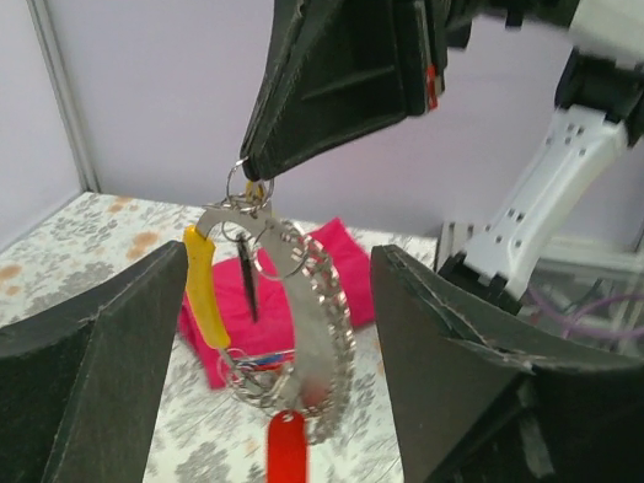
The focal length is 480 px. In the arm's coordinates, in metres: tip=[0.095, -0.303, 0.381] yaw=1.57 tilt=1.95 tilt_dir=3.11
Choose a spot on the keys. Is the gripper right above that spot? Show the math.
Keys: at (209, 293)
Spot straight below the gripper: (289, 423)
Error right in the image ≈ -0.033 m
Error up in the image ≈ 0.045 m
Image right, in the arm's axes = (cos(yaw), sin(yaw)) = (cos(1.57), sin(1.57)) = (0.001, 1.000)
Image up, in the arm's axes = (-sin(yaw), cos(yaw)) = (-1.000, 0.001)
Move = error right · image right + error up · image up = -0.033 · (0.001, 1.000) + 0.045 · (-1.000, 0.001) = (-0.045, -0.033) m
Goal = tip + move = (0.095, -0.303) + (-0.045, -0.033) = (0.050, -0.336) m
Distance to move = √((-0.045)² + (-0.033)²) = 0.056 m
Lined up (within 0.02 m)? 0.056 ≥ 0.02, so no
